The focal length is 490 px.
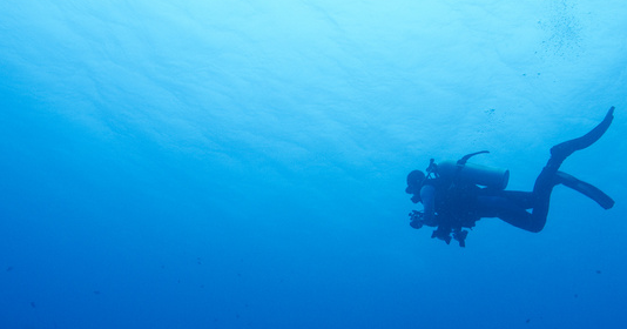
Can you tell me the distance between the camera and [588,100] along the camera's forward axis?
1162 inches

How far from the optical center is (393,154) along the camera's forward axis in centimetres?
3876

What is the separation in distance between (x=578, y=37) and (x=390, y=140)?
14.7m

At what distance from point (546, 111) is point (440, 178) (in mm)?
23024

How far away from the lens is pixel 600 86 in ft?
92.6

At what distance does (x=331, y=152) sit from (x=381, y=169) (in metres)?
5.21

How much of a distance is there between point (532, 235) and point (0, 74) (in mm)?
65442

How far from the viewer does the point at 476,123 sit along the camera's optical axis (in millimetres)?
32595

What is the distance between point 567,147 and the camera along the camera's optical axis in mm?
10756

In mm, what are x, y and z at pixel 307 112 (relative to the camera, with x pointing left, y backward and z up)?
(282, -34384, 3470)

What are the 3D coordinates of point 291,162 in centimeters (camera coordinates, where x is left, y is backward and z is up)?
(168, -4278, 0)

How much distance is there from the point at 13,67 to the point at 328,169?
2443cm

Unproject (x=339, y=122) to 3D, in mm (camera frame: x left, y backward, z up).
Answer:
(-2030, -35059, 2816)

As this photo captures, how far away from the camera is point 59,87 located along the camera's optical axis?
37268 millimetres

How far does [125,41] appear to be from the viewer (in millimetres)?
30238

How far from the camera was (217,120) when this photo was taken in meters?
37.6

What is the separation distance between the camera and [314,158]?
41.3 meters
